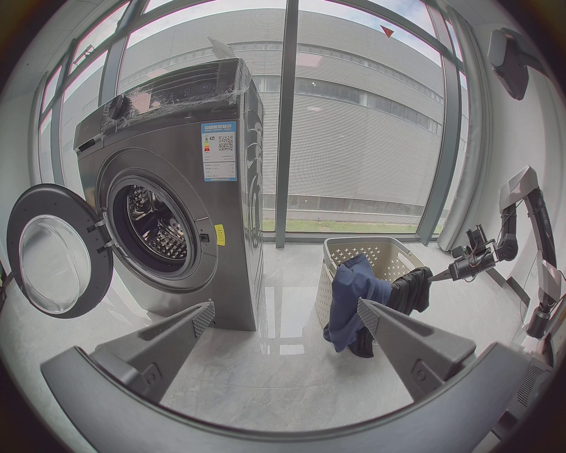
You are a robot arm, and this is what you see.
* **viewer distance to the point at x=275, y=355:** 483 millimetres.
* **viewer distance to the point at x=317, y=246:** 1184 millimetres.
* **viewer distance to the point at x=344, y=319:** 376 millimetres.
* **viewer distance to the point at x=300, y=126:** 908 millimetres.
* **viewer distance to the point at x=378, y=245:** 638 millimetres.
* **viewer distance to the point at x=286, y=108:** 727 millimetres.
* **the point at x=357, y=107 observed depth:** 842 millimetres.
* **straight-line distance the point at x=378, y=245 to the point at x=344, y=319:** 415 millimetres.
